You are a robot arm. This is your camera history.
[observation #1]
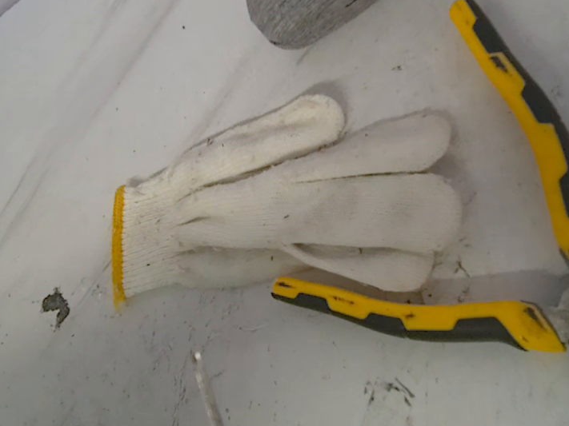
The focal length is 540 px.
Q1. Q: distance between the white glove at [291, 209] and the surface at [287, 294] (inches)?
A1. 1.5 inches

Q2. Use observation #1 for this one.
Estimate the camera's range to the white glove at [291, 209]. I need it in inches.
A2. 9.9 inches

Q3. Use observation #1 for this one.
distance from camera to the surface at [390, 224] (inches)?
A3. 9.1 inches

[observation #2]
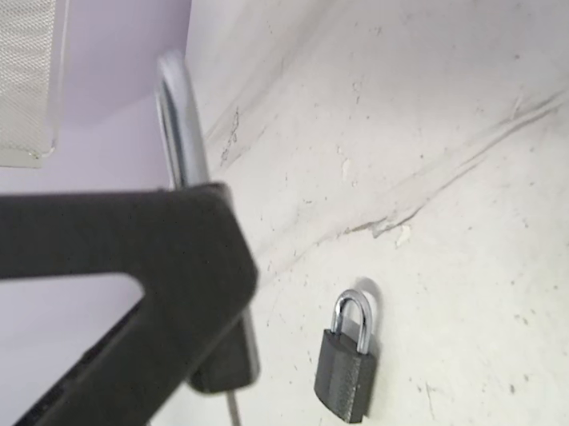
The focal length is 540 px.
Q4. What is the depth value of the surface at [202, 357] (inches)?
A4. 2.8 inches

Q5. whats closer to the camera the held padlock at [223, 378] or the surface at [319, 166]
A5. The held padlock at [223, 378]

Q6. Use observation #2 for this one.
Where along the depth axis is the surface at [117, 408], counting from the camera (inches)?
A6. 2.6 inches

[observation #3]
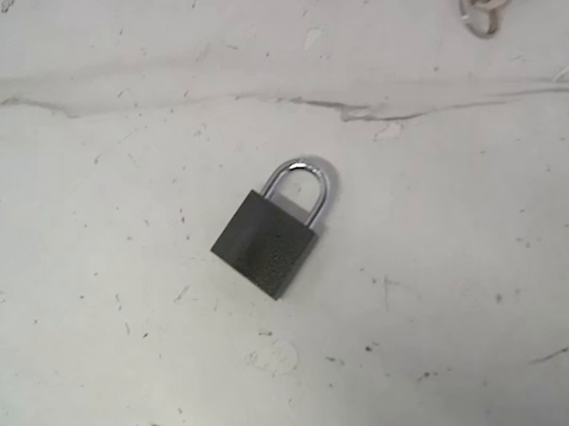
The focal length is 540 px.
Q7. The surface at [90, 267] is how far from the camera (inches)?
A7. 9.1 inches

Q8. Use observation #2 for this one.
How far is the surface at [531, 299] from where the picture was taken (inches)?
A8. 6.6 inches

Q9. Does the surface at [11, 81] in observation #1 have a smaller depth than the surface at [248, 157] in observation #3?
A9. No

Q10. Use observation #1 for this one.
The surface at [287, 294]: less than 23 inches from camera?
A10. Yes

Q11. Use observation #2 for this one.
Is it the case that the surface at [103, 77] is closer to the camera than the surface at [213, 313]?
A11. No

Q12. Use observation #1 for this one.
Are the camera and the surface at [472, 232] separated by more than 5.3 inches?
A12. Yes

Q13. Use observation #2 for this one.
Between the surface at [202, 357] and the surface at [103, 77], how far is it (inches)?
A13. 22.3 inches

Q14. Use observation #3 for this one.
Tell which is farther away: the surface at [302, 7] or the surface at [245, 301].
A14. The surface at [302, 7]

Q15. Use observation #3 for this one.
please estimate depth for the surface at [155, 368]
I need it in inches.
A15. 8.2 inches

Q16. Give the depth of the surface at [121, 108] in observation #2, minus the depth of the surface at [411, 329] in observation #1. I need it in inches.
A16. 14.9 inches

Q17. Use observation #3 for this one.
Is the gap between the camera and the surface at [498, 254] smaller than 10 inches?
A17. Yes

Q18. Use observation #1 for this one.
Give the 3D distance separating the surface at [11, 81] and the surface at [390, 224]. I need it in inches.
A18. 14.9 inches

